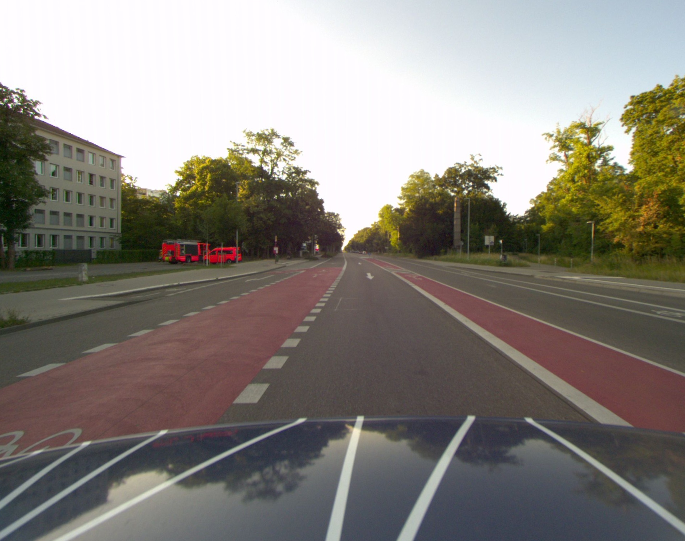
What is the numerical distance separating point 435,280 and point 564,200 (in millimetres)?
37204

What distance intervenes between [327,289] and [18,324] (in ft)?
30.4

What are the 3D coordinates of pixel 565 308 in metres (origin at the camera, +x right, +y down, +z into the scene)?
(6.69, 1.13, 9.50)

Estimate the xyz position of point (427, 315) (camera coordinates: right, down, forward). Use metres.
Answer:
(2.20, 1.13, 8.30)

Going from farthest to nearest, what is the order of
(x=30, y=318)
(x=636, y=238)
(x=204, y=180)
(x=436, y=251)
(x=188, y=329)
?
1. (x=436, y=251)
2. (x=204, y=180)
3. (x=636, y=238)
4. (x=30, y=318)
5. (x=188, y=329)

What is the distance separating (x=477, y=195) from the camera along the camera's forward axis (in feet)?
205

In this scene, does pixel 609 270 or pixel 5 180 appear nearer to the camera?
pixel 609 270

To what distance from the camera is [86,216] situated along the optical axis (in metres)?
50.8

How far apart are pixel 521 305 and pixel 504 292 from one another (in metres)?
3.10

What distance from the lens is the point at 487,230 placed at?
187 feet

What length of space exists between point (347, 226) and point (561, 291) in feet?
218

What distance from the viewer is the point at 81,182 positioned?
165ft

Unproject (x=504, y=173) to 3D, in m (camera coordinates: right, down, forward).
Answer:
(35.29, -20.95, 67.72)

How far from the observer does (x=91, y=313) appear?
32.3 feet

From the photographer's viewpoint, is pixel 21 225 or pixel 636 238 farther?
pixel 21 225

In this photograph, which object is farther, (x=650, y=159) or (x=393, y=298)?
(x=650, y=159)

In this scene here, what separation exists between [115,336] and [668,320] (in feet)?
42.5

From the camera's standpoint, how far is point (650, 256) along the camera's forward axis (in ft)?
82.7

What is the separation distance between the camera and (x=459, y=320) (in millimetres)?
7659

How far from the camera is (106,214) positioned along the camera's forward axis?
54.2m

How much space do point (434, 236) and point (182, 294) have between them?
52.9 m

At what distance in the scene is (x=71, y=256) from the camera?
39.6 meters

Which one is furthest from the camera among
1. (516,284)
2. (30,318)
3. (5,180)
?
(5,180)
